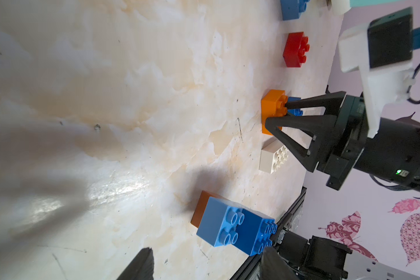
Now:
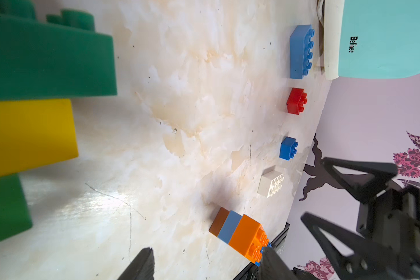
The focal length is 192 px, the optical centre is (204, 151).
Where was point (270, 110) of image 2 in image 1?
[260, 68]
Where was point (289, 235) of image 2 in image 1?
[306, 199]
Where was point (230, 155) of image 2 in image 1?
[209, 138]
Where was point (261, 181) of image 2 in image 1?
[262, 156]
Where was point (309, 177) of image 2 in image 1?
hidden
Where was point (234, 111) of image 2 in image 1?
[201, 79]
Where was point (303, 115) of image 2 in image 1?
[308, 66]
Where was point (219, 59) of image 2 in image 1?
[151, 5]
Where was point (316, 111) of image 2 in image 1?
[325, 58]
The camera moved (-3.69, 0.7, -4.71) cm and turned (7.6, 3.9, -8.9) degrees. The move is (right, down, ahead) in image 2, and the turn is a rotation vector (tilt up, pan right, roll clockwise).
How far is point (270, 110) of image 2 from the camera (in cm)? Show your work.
Match in image 1: (260, 68)
Lens distortion: small, but non-square pixels can throw off triangulation
Estimated depth ~ 27.9 cm
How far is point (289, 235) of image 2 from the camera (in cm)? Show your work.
Match in image 1: (306, 199)
Lens distortion: small, but non-square pixels can throw off triangulation
Estimated depth ~ 75.3 cm
